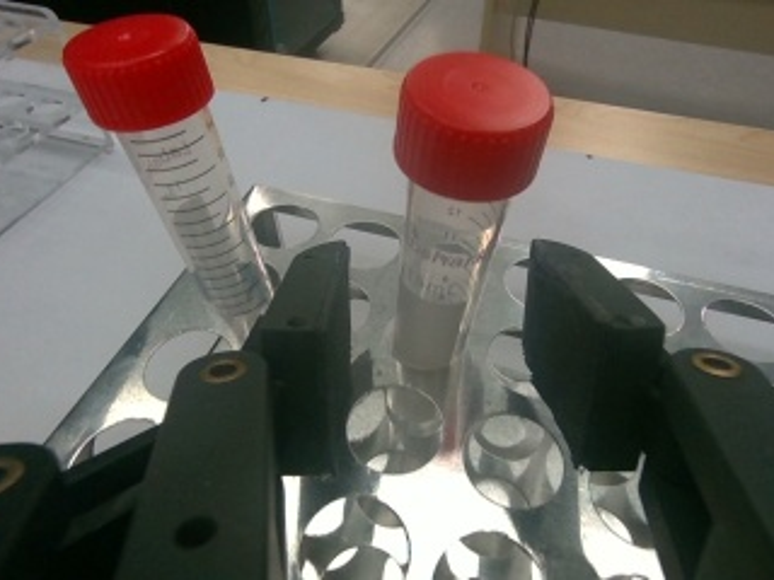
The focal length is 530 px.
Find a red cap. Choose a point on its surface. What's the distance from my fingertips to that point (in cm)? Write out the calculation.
Where the fingertips would meet: pixel (442, 320), depth ≈ 11.2 cm
Red cap: pixel (131, 59), depth ≈ 7.9 cm
Ahead = object depth − fingertip depth = 7.9 − 11.2 = -3.3 cm
Right of the fingertips ≈ -5.0 cm
Down from the fingertips ≈ -4.2 cm
Straight-line distance = √(ahead² + right² + down²) = √((-3.3)² + (-5.0)² + (-4.2)²) = 7.3 cm
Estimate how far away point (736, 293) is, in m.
0.12
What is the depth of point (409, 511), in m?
0.08
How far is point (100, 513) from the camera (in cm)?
6.2
